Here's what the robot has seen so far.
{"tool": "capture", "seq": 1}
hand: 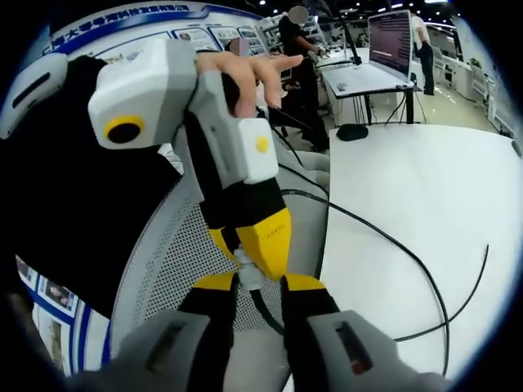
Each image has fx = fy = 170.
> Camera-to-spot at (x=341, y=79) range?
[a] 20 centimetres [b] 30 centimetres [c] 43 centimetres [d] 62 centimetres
c
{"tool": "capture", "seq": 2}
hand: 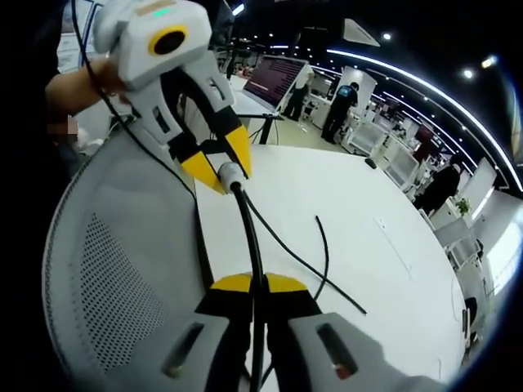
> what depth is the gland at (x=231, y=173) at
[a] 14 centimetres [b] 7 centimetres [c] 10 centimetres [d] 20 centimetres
a
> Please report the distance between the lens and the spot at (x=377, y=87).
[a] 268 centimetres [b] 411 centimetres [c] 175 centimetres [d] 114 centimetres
b
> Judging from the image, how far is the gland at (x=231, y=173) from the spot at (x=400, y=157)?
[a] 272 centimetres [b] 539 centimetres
a
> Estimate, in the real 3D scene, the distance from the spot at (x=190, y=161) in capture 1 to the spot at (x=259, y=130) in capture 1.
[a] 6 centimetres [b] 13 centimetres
a
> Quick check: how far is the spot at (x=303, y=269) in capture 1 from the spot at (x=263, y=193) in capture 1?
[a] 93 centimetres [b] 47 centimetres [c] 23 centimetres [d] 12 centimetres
c
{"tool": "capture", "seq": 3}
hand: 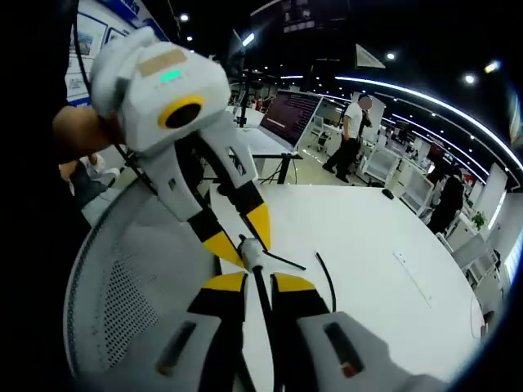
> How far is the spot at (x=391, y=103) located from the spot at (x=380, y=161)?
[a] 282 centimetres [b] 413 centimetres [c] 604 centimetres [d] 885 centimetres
b
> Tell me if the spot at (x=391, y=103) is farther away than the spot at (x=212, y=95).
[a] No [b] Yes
b
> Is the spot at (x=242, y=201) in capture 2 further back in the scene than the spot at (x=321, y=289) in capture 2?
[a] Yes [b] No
b
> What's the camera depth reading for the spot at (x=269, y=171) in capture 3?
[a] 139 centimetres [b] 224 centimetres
b
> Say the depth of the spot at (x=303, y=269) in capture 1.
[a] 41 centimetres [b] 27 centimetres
b
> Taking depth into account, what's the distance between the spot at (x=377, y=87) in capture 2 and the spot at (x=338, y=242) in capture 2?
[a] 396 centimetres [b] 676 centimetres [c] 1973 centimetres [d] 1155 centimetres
b
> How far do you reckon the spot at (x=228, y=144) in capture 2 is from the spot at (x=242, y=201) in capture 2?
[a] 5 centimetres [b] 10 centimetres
a
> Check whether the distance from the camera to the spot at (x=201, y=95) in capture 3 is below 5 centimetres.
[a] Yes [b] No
b
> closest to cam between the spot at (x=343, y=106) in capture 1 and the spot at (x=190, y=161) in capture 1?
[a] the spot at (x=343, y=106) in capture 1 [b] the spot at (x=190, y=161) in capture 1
b
